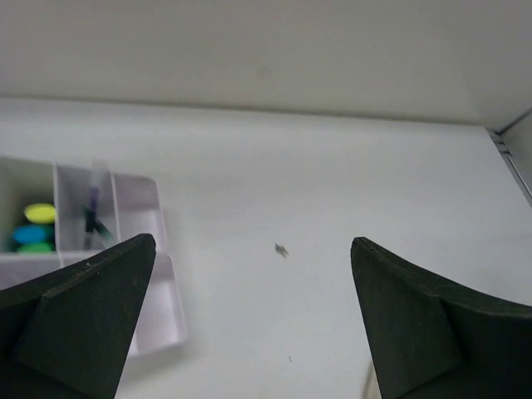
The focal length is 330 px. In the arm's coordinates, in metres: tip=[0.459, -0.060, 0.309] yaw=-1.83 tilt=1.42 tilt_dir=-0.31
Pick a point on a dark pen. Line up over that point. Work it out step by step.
Dark pen: at (93, 218)
Where the gripper would land: (183, 334)
Offset right in the image ≈ -0.118 m
Offset up in the image ≈ 0.106 m
Image right, in the arm's axes = (cos(yaw), sin(yaw)) = (cos(-1.83), sin(-1.83)) = (-0.256, -0.967)
Image up, in the arm's axes = (-sin(yaw), cos(yaw)) = (0.967, -0.256)
Move = offset right × image right + offset up × image up = -0.118 × (-0.256, -0.967) + 0.106 × (0.967, -0.256) = (0.133, 0.087) m
Goal = tip + move = (0.459, -0.060) + (0.133, 0.087) = (0.592, 0.027) m
Distance to move = √(0.133² + 0.087²) = 0.159 m
Lined up before moving (within 0.02 m)? 0.159 ≥ 0.02, so no
